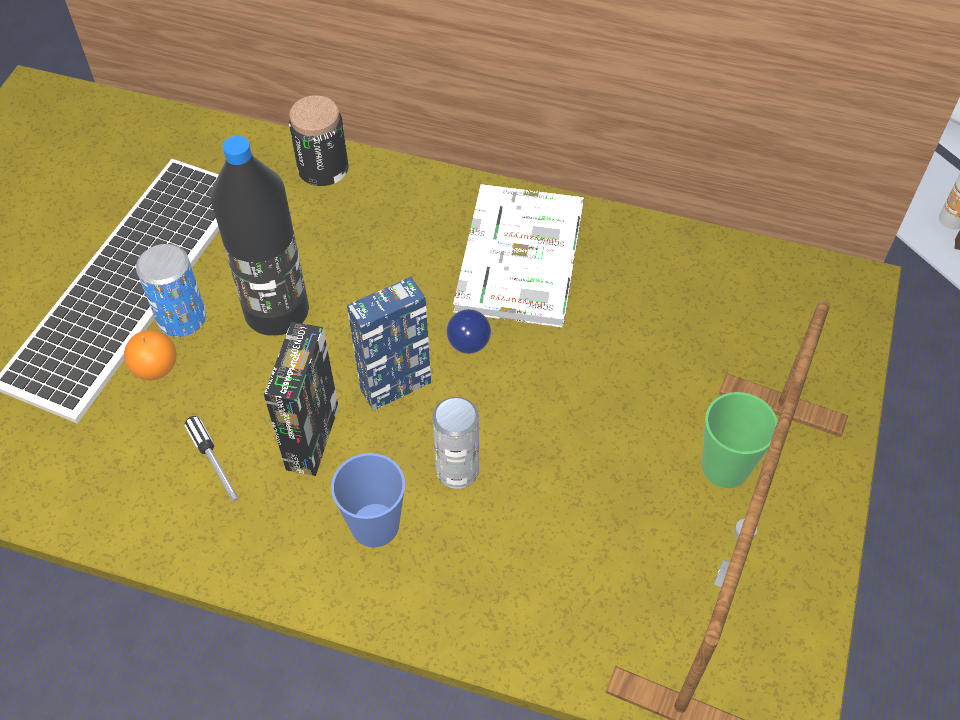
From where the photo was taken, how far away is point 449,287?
158.0 centimetres

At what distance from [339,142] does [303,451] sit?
492mm

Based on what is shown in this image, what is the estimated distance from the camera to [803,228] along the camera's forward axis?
1.838 metres

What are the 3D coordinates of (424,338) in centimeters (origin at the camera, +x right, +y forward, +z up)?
(-6.8, 140.4, 2.6)

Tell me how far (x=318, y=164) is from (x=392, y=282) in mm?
211

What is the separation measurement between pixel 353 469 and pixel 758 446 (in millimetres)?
475

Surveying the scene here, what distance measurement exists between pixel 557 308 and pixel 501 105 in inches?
17.48

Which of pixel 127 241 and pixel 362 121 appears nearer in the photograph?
pixel 127 241

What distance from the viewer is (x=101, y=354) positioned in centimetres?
149.8

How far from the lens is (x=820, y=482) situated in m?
1.411

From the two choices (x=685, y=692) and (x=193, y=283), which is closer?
(x=685, y=692)

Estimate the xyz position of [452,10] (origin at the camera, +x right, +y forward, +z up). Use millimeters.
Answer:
(-41, 1696, 515)

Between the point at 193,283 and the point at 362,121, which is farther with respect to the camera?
the point at 362,121

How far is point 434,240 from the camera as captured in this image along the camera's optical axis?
1.627 metres

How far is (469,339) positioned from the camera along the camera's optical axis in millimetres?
1476

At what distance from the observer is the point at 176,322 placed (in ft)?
4.926

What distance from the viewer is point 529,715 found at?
2021 mm

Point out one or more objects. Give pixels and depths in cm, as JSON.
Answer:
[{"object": "screwdriver", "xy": [207, 448], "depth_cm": 142.1}, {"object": "box", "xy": [302, 398], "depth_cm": 129.2}]
